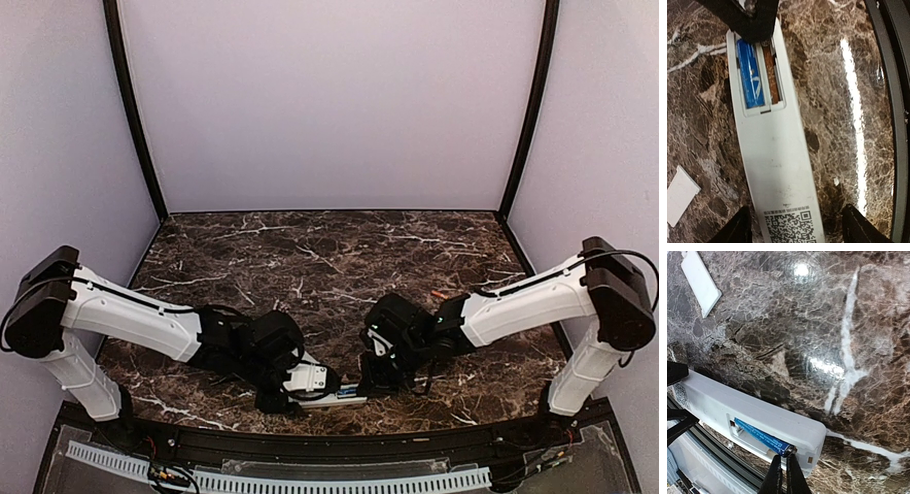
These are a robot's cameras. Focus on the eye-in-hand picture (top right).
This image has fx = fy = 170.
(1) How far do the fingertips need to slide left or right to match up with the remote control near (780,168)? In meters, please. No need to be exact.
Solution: That's 0.01 m to the left.
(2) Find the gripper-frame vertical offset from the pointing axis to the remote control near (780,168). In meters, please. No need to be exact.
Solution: It's 0.03 m up.
